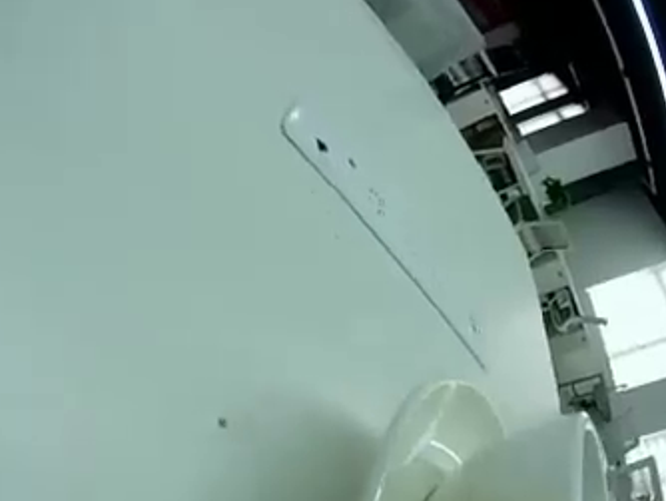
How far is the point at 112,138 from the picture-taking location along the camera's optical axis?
0.467 feet

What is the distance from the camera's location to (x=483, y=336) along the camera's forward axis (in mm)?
406

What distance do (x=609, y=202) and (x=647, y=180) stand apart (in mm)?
738

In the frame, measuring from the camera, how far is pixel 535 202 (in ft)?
12.008

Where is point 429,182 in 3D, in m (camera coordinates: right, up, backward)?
(0.105, 0.078, -0.457)

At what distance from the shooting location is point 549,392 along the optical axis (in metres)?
0.645

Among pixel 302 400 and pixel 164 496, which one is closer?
pixel 164 496

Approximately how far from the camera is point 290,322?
0.181 metres

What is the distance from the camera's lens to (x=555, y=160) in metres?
5.277

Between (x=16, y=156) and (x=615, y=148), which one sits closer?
(x=16, y=156)

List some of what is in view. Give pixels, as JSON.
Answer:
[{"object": "white saucer", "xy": [413, 446]}]

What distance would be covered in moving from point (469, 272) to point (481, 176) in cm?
44.3

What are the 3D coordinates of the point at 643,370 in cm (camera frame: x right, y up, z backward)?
(360.8, -116.5, -378.0)

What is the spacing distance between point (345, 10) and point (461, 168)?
31.2 cm

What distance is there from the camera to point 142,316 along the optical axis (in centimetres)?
12.4

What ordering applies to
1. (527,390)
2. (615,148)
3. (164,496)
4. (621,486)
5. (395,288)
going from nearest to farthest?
1. (164,496)
2. (395,288)
3. (527,390)
4. (621,486)
5. (615,148)

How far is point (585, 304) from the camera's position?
4822 millimetres

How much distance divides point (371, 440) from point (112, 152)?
0.174 metres
